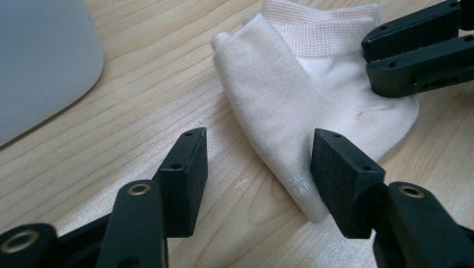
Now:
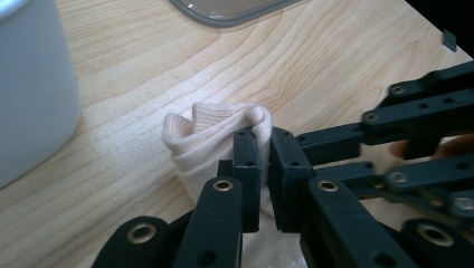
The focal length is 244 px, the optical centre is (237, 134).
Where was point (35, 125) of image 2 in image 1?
[50, 53]
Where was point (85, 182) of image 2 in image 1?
[109, 123]
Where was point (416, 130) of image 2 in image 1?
out of view
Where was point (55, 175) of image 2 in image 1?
[83, 117]
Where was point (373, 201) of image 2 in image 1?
[448, 146]
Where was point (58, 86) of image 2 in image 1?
[65, 11]
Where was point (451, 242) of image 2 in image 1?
on the gripper
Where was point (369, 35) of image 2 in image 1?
out of view
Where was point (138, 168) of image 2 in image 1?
[158, 110]
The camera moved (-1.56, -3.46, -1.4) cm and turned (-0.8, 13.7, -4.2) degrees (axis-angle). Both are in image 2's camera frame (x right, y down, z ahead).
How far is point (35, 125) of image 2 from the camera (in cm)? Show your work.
In image 1: (50, 53)
Lens distortion: small
Corrected for the turn = (50, 53) rotated by (0.8, -13.7, 4.2) degrees = (-58, 8)
Shift in y = 8 - 125 = -117 px
Pixels from centre = 8 - 134 = -126 px
Depth = (focal length × move down - pixels from centre × move ahead) / shift = (244 × (-3.46) - (-126) × (-1.4)) / (-117) = (-844.24 - 176.4) / (-117) = -1020.64 / (-117) = 8.7 cm
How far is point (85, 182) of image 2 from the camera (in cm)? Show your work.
In image 1: (109, 123)
Lens distortion: small
Corrected for the turn = (109, 123) rotated by (0.8, -13.7, 4.2) degrees = (23, 104)
Shift in y = 104 - 182 = -78 px
Pixels from centre = 104 - 134 = -30 px
Depth = (focal length × move down - pixels from centre × move ahead) / shift = (244 × (-3.46) - (-30) × (-1.4)) / (-78) = (-844.24 - 42) / (-78) = -886.24 / (-78) = 11.4 cm
